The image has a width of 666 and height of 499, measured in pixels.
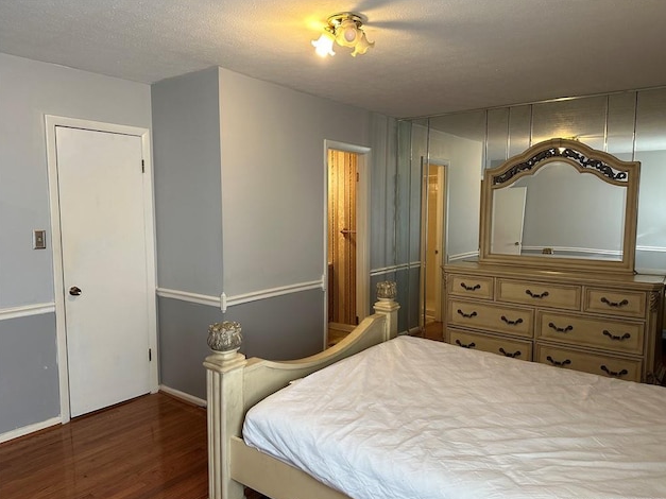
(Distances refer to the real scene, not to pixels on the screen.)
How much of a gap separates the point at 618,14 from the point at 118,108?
3.01m

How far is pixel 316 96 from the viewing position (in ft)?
11.9

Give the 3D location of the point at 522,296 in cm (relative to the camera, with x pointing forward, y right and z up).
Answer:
(352, 143, -36)

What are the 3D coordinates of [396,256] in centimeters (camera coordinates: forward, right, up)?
(477, 66, -7)

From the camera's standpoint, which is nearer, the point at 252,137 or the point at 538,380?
the point at 538,380

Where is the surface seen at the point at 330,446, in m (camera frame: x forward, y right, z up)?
(1.60, -0.01, -0.68)

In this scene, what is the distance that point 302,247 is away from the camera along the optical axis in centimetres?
363

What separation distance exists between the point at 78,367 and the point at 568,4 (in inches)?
137

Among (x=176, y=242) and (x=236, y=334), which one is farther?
(x=176, y=242)

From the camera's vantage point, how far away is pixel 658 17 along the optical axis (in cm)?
213

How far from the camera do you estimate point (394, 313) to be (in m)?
2.82

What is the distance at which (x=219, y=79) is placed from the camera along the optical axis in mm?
2940

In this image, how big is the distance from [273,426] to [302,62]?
207cm

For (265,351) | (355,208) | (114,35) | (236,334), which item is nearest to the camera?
(236,334)

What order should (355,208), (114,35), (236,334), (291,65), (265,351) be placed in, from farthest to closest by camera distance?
(355,208)
(265,351)
(291,65)
(114,35)
(236,334)

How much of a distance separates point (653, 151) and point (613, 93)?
0.53 meters

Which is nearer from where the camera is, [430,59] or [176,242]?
[430,59]

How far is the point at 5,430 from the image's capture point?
9.12 ft

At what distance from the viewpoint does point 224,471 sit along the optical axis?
196cm

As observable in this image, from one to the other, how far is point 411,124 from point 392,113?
46 cm

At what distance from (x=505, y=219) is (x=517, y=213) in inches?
4.3

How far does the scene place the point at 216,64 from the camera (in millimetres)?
2882

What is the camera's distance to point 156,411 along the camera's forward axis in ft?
10.6
